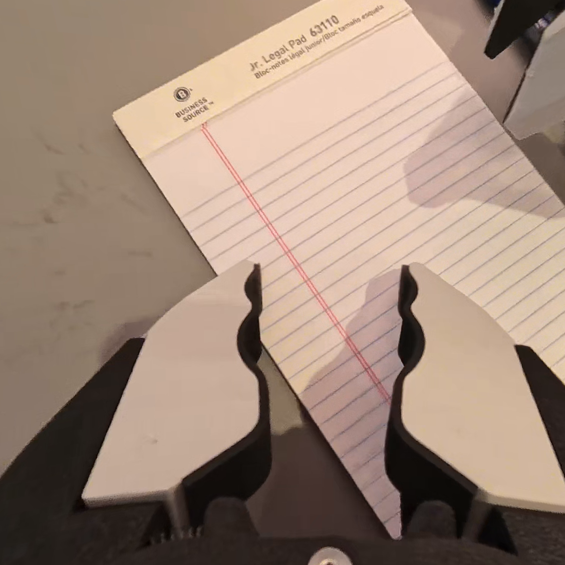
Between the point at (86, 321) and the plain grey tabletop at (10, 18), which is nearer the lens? the point at (86, 321)
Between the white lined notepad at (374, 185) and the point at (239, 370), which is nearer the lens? the point at (239, 370)
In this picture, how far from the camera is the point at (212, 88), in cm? 16.7 centimetres
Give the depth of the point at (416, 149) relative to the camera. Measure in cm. 15.7 centimetres
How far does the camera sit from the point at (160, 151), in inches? 6.4 inches
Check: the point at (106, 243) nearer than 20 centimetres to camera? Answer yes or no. yes
